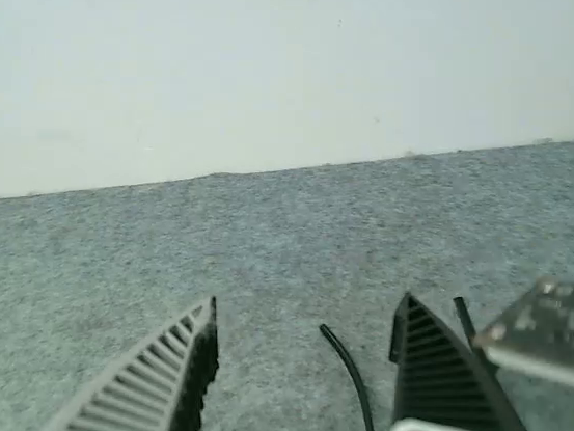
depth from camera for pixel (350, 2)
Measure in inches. 15 inches
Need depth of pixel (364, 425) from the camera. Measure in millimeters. 232 millimeters
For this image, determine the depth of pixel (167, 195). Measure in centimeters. 44 centimeters
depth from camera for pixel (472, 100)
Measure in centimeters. 42 centimeters
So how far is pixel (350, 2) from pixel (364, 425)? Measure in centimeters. 31 centimeters
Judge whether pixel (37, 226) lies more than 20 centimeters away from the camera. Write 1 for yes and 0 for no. 1
